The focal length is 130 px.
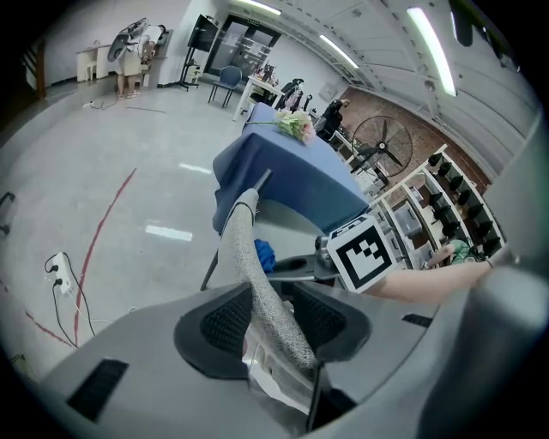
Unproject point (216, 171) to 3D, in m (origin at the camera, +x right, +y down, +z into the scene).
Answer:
(-0.161, -0.143, 0.346)

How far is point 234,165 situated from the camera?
1.139 feet

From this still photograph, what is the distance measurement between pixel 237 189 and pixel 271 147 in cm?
16.5

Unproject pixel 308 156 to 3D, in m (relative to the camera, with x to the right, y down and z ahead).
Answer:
(0.123, -0.216, 0.404)

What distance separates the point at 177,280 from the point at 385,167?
11.798ft

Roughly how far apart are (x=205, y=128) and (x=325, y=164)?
1705 mm

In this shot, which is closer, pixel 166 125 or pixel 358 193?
pixel 358 193

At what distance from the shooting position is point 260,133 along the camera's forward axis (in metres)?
0.312

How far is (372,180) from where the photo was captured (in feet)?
6.872

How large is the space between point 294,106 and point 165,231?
5387 millimetres

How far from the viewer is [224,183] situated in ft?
1.227

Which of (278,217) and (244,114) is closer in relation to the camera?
(278,217)

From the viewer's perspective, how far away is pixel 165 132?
101.5 centimetres

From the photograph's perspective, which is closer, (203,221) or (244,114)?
(203,221)

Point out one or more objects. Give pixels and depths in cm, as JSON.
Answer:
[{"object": "blue-draped desk", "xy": [292, 177], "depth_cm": 41.1}]

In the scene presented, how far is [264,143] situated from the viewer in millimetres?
315

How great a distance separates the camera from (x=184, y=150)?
1.025m

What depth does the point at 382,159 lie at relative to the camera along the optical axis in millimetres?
2113
